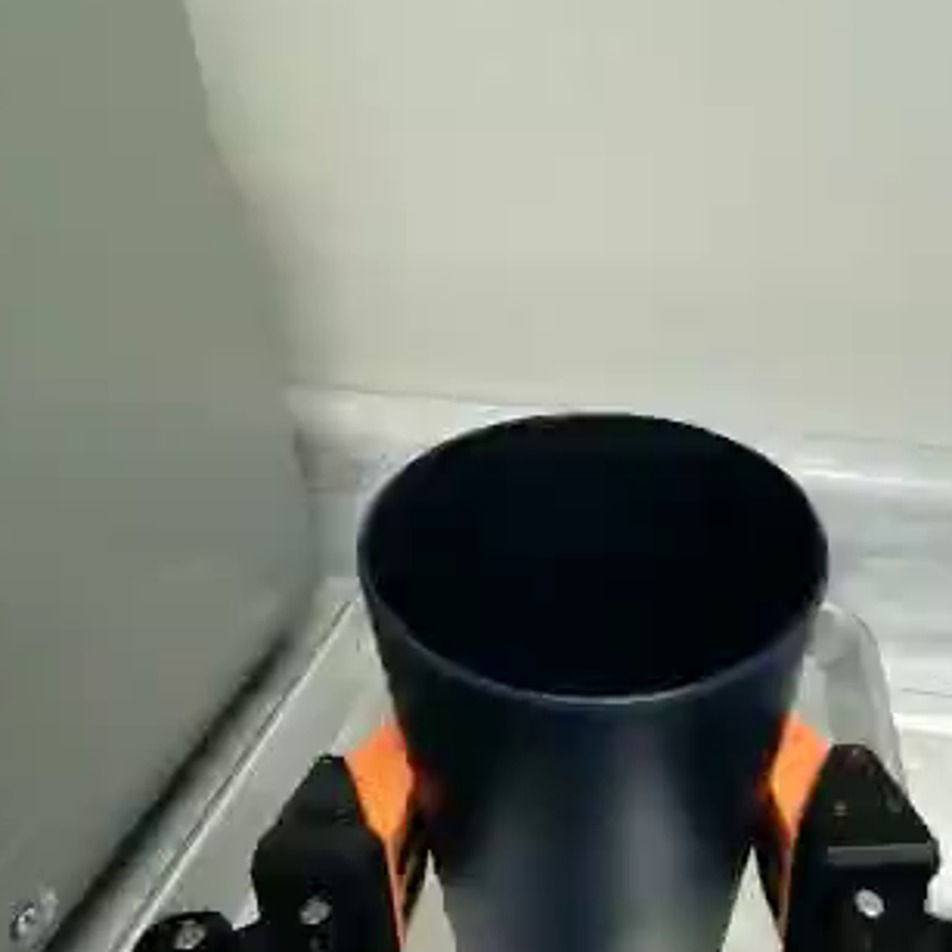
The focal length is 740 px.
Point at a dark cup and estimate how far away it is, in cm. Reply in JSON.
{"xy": [593, 584], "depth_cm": 16.3}
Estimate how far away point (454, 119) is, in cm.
28.5
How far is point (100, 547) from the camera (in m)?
0.218
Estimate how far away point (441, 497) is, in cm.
14.3
